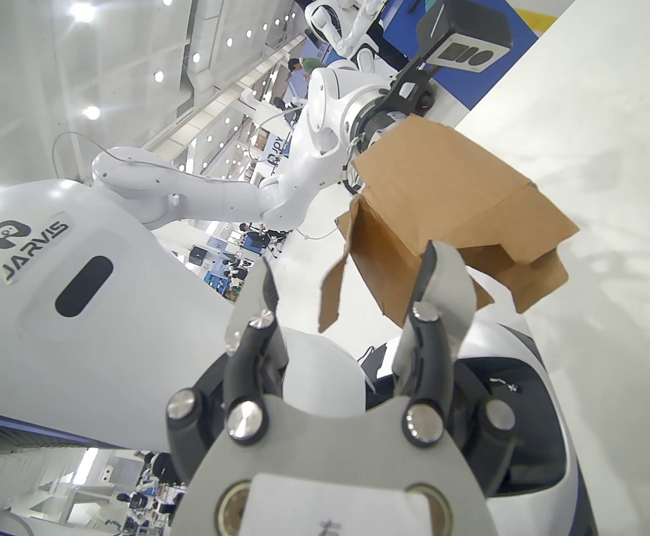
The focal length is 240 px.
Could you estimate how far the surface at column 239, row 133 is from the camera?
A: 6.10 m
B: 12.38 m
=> A
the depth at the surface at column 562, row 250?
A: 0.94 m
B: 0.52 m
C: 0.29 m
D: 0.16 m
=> C
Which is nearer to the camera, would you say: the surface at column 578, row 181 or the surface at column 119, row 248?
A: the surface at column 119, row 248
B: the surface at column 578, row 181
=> A
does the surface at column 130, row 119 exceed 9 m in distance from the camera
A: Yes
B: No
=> B
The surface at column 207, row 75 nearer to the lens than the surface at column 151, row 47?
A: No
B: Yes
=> A
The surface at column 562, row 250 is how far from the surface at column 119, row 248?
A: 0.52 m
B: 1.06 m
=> A
